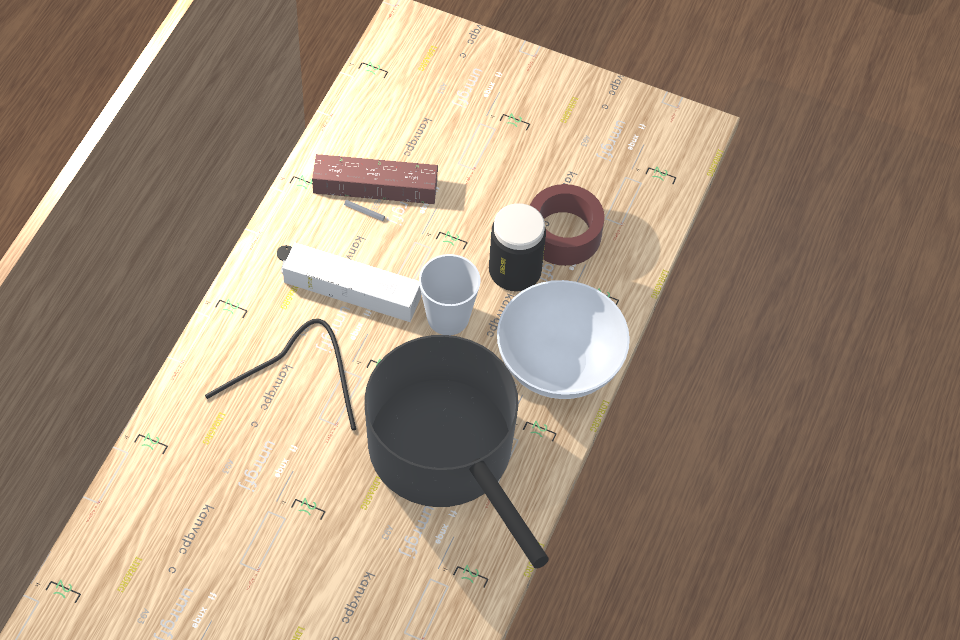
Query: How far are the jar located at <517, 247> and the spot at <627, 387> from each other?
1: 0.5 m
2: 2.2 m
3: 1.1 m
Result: 3
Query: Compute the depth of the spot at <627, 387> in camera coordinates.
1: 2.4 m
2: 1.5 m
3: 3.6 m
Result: 3
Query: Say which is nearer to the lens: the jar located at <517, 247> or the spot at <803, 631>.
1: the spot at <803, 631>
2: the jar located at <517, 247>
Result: 2
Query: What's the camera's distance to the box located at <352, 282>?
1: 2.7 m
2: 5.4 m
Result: 1
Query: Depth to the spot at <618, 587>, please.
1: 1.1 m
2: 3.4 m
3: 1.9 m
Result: 2
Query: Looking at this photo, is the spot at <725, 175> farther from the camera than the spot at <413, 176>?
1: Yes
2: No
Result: 1
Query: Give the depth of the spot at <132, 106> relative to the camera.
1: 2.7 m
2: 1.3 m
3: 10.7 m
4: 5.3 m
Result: 1
